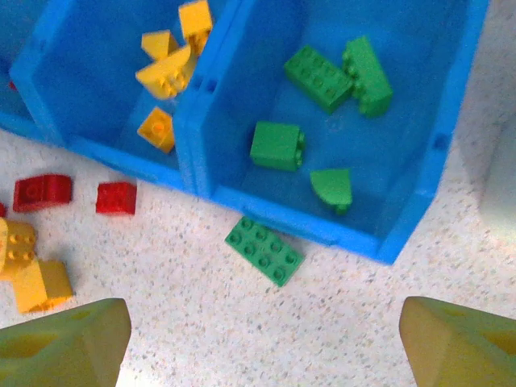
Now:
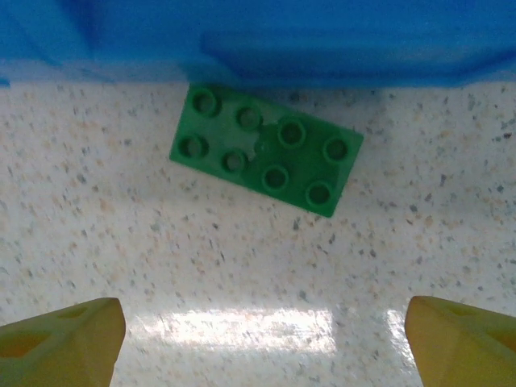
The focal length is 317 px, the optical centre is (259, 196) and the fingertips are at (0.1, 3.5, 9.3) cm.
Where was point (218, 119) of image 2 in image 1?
[249, 231]
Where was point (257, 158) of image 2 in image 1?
[258, 252]
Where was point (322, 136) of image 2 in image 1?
[286, 252]
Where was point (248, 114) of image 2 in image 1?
[261, 234]
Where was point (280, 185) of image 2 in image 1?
[264, 266]
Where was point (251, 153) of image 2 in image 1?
[256, 249]
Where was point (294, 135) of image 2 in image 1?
[275, 248]
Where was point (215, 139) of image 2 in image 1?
[245, 238]
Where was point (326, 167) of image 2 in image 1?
[284, 265]
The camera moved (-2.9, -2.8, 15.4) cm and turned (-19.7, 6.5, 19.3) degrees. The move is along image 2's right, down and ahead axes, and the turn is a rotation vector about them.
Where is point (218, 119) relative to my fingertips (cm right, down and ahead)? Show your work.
In image 1: (249, 231)
Lens distortion: small, but the shift is too small to rely on once the turn is undone
Depth by eye ~ 11.1 cm
Right of the camera = (x - centre x) * depth / focal length = (218 - 259) * 11.1 / 317 = -1.4 cm
Down from the camera = (y - centre y) * depth / focal length = (119 - 196) * 11.1 / 317 = -2.7 cm
Offset = (right, down, depth) - fingertips = (-1.4, -2.7, 11.1) - (0.1, 3.5, 9.3) = (-1.5, -6.2, 1.8) cm
Between the fingers? no
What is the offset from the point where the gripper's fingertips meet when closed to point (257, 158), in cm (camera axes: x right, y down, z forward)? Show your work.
In image 1: (258, 252)
Lens distortion: small, but the shift is too small to rely on once the turn is undone
Depth by eye ~ 11.2 cm
Right of the camera = (x - centre x) * depth / focal length = (257 - 259) * 11.2 / 317 = -0.1 cm
Down from the camera = (y - centre y) * depth / focal length = (158 - 196) * 11.2 / 317 = -1.3 cm
Offset = (right, down, depth) - fingertips = (-0.1, -1.3, 11.2) - (0.1, 3.5, 9.3) = (-0.2, -4.8, 1.9) cm
Between the fingers? no
